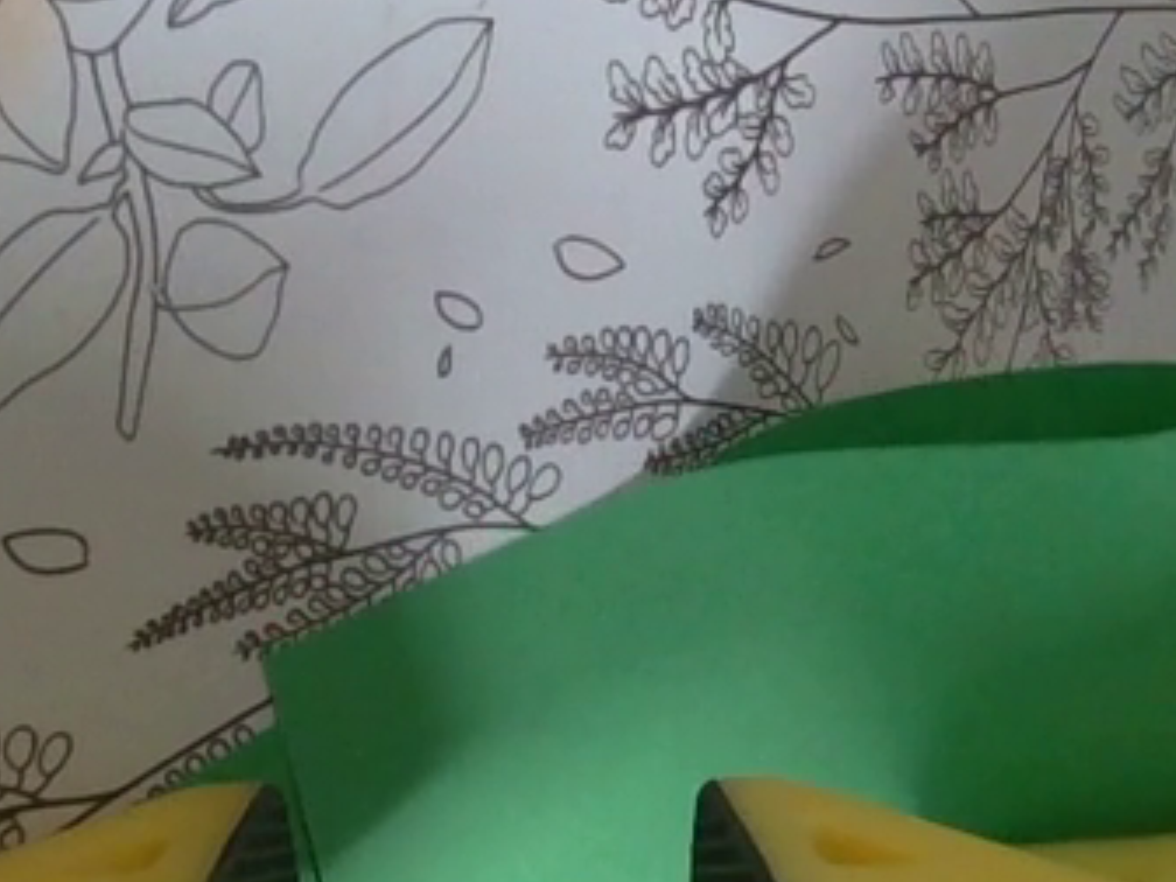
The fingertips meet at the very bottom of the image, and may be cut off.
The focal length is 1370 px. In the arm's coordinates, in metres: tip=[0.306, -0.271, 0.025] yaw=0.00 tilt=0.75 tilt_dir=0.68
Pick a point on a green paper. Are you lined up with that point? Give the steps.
Green paper: at (978, 603)
Going straight down, the gripper lands at: (425, 808)
Offset right in the picture ≈ 0.041 m
Offset up in the picture ≈ 0.012 m
Picture right, in the arm's axes = (cos(yaw), sin(yaw)) = (cos(0.00), sin(0.00)) = (1.000, 0.000)
Picture up, in the arm's axes = (-sin(yaw), cos(yaw)) = (0.000, 1.000)
Move = offset right · picture right + offset up · picture up = 0.041 · (1.000, 0.000) + 0.012 · (0.000, 1.000) = (0.041, 0.012) m
New position = tip + move = (0.306, -0.271) + (0.041, 0.012) = (0.347, -0.259) m
Length of the move = √(0.041² + 0.012²) = 0.043 m
Lined up (within 0.02 m)? 0.043 ≥ 0.02, so no
